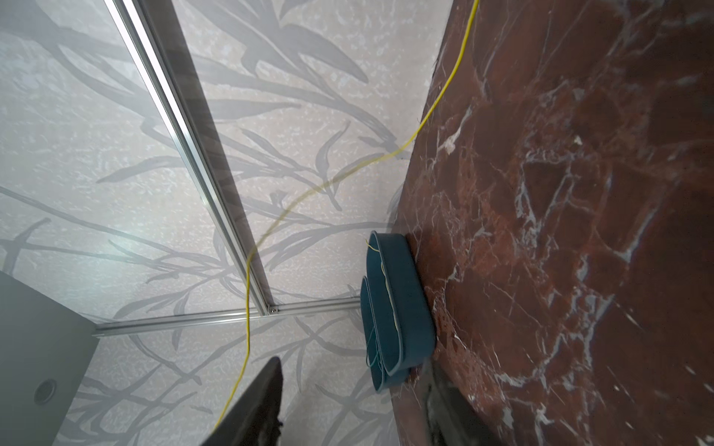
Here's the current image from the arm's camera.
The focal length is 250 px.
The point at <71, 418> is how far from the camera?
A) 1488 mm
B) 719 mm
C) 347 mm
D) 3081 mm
B) 719 mm
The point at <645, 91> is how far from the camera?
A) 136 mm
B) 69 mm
A) 136 mm
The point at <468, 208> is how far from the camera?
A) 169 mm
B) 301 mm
B) 301 mm
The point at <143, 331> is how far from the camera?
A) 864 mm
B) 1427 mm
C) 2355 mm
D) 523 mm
A) 864 mm
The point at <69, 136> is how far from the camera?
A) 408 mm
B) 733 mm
A) 408 mm
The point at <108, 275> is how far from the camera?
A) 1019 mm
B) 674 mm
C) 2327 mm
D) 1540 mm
B) 674 mm
